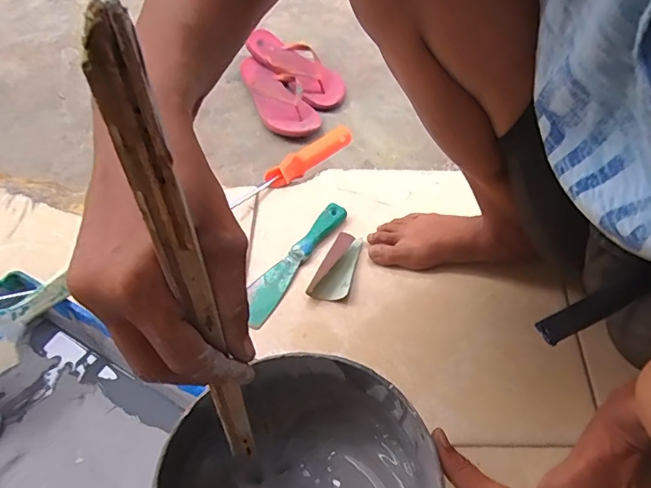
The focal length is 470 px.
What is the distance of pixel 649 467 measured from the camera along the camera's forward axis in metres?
0.417

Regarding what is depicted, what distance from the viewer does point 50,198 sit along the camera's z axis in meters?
0.696

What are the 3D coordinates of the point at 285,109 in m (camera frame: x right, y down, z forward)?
(-0.074, -0.254, 0.946)

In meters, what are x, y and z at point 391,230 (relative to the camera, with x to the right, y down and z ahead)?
(0.090, -0.015, 0.627)

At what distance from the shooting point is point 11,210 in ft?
2.247

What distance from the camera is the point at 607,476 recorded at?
412 mm

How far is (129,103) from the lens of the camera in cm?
14.3

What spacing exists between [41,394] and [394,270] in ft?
1.375

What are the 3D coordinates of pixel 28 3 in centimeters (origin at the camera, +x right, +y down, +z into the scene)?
(-76.3, -61.2, 134.4)

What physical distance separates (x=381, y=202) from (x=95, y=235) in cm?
51.1

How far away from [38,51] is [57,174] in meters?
0.425

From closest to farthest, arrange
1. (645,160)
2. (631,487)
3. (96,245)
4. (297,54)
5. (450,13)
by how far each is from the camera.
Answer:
(96,245) → (645,160) → (450,13) → (631,487) → (297,54)

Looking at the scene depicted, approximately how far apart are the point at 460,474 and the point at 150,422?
33.8 cm

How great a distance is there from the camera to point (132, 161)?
154 millimetres

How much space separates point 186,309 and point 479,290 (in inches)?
18.05

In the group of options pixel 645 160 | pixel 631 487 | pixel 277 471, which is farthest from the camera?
pixel 631 487

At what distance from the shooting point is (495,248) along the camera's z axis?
57.8cm

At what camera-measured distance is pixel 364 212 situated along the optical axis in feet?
2.200

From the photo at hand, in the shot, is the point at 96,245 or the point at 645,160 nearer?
the point at 96,245

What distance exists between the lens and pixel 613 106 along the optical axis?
24.6 centimetres

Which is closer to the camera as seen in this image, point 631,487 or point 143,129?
point 143,129

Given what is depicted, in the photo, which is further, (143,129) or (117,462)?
(117,462)

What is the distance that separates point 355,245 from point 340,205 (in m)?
0.085
